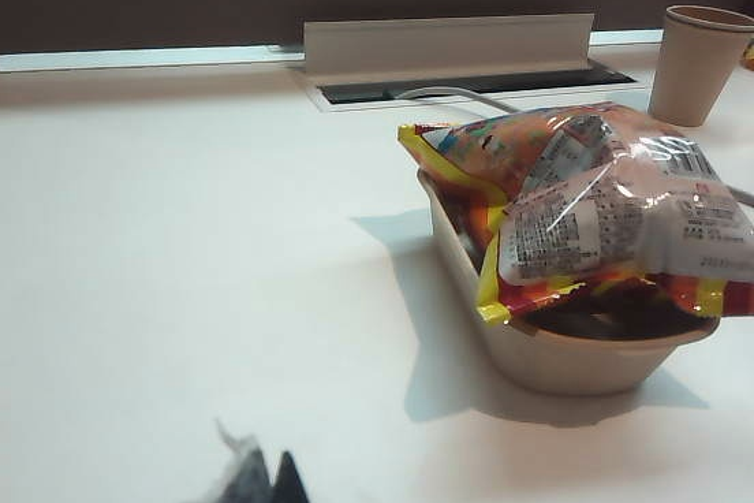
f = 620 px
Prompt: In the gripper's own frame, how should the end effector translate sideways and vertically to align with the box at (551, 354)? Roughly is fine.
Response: 11 centimetres to the right; 10 centimetres down

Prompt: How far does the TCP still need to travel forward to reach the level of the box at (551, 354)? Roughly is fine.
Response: ~15 centimetres

